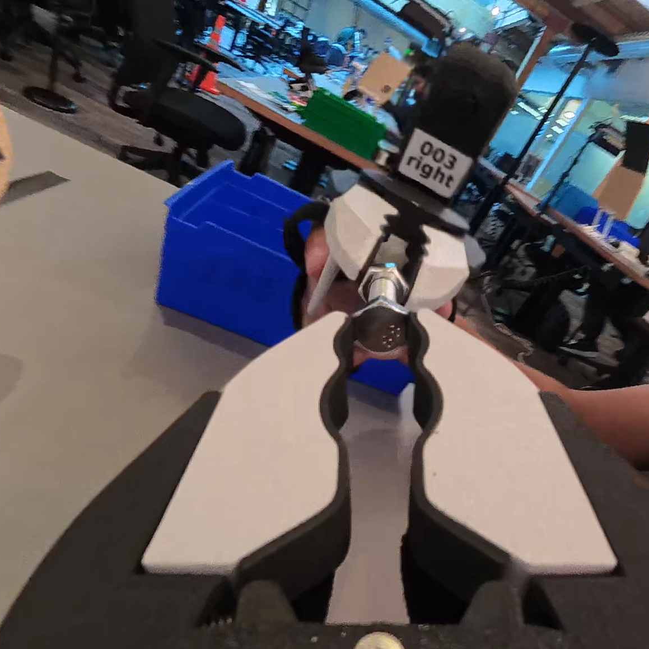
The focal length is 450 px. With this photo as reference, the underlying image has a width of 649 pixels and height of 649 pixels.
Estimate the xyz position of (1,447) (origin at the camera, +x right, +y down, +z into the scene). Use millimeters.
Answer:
(-180, 72, 283)

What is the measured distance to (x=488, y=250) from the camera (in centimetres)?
455.0

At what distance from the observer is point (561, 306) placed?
306.8cm

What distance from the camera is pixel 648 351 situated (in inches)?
48.91

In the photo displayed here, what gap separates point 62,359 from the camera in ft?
1.17

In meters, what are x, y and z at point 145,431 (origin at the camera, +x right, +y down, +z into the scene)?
(-0.119, 0.076, 0.329)

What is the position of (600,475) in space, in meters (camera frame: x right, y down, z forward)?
(0.046, 0.026, 0.068)

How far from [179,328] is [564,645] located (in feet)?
1.39

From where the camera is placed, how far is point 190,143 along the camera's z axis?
2252 mm

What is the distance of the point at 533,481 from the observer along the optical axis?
69 millimetres

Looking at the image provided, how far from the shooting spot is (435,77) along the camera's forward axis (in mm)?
249

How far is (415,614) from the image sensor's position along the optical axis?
0.924 ft

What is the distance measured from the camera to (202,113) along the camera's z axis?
221.8cm
